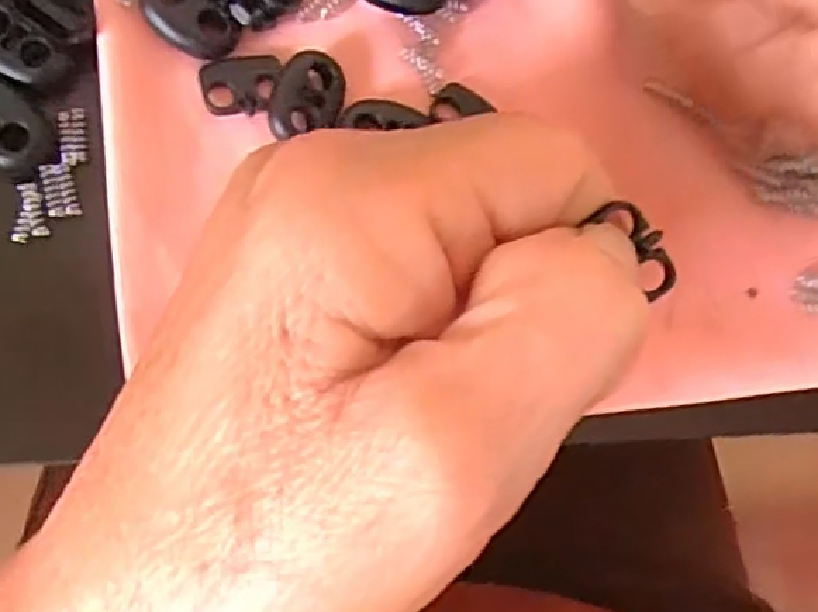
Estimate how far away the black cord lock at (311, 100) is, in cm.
17.9
